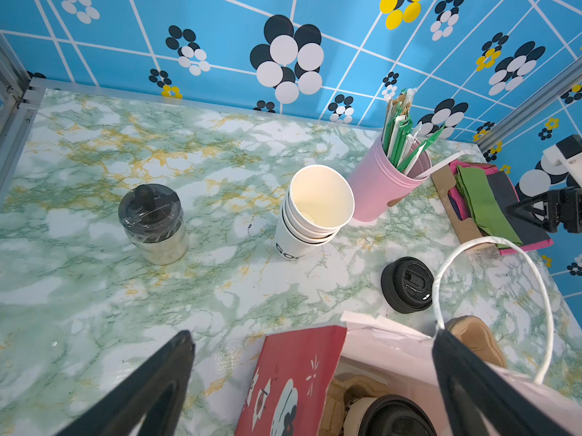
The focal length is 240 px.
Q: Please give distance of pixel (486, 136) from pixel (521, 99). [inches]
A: 5.3 inches
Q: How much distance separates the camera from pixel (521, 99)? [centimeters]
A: 65.3 centimeters
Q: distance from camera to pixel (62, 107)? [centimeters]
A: 43.3 centimeters
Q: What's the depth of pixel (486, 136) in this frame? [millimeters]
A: 764 millimeters
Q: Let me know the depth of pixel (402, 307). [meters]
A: 0.426 meters
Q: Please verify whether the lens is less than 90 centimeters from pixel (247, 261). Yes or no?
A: Yes
